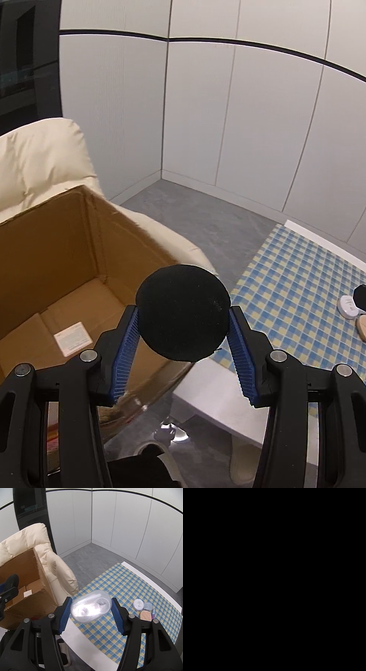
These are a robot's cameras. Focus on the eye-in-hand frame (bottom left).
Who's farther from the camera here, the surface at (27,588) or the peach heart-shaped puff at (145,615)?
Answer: surface at (27,588)
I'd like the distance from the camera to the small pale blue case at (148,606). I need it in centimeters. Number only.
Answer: 32.7
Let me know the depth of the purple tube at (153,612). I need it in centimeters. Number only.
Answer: 30.0
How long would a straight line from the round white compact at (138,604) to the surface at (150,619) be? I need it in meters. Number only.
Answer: 0.095
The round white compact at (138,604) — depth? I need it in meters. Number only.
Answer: 0.334
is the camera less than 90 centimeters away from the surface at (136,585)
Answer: yes
